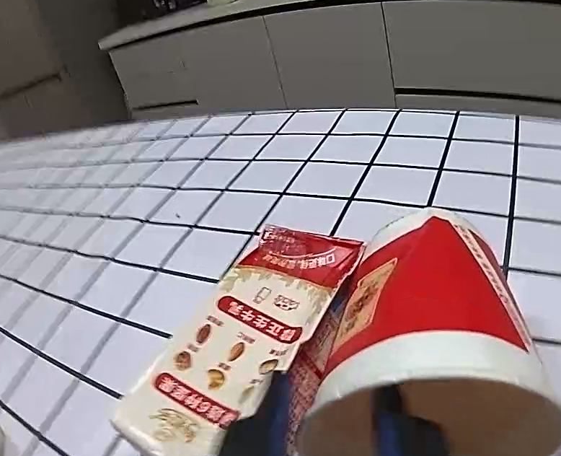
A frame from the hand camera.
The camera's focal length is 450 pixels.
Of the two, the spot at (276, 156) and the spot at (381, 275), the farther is the spot at (276, 156).
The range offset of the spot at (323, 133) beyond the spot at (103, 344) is 11 cm.
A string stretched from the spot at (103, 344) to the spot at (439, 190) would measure 20 cm.
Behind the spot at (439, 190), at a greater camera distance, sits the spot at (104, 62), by 175 cm.
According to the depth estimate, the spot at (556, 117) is 119 cm from the camera.
